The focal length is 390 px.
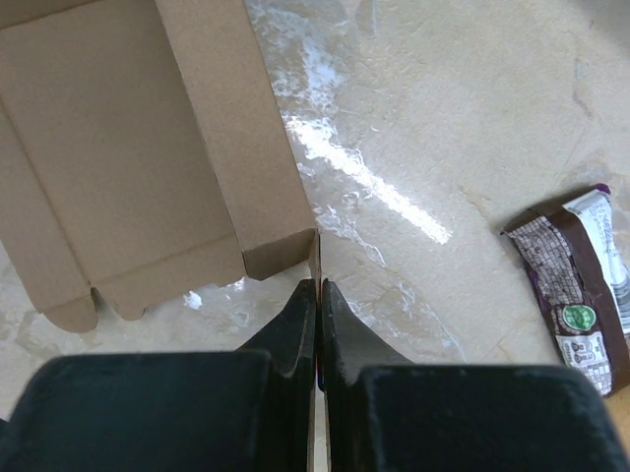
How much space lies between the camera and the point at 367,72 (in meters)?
0.192

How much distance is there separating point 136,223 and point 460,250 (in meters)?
0.169

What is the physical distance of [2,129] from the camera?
174mm

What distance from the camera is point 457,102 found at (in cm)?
20.0

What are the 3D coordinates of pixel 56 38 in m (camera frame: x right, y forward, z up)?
(-0.120, 0.173, 0.092)

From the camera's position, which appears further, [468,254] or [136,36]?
[468,254]

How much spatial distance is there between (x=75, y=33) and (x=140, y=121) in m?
0.046

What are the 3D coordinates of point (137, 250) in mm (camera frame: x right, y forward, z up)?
(-92, 191, -4)

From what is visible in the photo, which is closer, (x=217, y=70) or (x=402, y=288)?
(x=217, y=70)

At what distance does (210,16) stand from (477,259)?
0.176 metres

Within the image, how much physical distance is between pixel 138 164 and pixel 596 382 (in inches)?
10.68

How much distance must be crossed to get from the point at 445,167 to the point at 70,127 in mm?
185

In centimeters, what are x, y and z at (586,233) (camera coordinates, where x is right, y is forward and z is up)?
(13.5, 19.6, 0.4)

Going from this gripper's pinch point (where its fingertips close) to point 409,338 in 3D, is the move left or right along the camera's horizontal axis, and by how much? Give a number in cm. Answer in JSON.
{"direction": "right", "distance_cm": 5.0}

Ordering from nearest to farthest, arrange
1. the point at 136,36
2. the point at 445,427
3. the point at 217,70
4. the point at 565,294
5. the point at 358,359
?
1. the point at 445,427
2. the point at 358,359
3. the point at 217,70
4. the point at 136,36
5. the point at 565,294

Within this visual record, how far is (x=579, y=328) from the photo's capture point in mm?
208

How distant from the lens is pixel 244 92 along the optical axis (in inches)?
4.27

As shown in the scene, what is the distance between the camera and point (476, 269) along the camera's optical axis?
0.216m

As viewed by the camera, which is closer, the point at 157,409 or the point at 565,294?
the point at 157,409

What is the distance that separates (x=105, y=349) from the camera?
200 millimetres

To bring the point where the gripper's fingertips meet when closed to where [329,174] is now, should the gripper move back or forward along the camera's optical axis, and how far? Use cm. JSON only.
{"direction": "forward", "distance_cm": 4.9}

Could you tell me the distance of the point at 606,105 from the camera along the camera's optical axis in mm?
209

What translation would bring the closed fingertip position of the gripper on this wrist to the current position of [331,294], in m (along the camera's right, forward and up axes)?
(0.004, -0.024, 0.001)

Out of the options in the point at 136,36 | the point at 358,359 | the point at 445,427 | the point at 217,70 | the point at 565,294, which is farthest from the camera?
the point at 565,294

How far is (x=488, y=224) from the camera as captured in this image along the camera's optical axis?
0.212 m

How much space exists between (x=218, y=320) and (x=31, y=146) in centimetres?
12.0

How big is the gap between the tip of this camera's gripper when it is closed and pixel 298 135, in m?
0.084
